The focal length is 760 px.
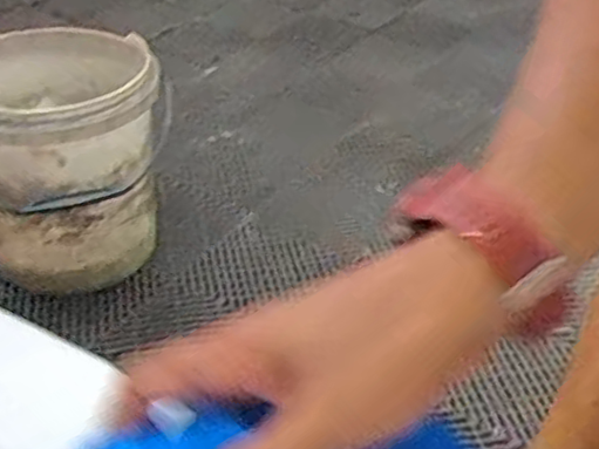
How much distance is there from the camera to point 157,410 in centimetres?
29.3

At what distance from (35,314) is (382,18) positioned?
1386 millimetres

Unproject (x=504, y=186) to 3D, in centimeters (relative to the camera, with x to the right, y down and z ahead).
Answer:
(7.4, -1.4, 27.4)

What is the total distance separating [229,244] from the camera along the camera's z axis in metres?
1.242

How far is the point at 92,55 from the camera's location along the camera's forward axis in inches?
45.21

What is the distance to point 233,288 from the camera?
1189mm

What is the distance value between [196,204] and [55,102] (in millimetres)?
284

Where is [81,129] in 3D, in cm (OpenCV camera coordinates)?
(-26.9, -11.7, 93.9)

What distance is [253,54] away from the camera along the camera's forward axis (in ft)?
5.812

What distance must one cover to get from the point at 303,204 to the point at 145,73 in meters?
0.443

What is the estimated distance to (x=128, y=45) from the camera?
1118mm

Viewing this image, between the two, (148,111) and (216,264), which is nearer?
(148,111)

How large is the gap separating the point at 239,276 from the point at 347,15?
1.134 m

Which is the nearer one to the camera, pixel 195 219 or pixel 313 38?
pixel 195 219

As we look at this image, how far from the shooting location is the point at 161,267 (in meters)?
1.183

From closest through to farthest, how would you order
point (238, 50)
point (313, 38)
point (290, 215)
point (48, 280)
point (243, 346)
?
point (243, 346), point (48, 280), point (290, 215), point (238, 50), point (313, 38)

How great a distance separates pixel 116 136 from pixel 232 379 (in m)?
0.733

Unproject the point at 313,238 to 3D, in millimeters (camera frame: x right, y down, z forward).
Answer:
(23, 23, 1253)

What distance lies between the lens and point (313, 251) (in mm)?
1240

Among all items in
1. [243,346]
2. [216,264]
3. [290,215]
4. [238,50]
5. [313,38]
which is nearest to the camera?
[243,346]

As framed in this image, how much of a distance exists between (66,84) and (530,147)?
3.321ft

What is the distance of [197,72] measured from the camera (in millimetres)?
1657

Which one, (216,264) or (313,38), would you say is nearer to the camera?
(216,264)
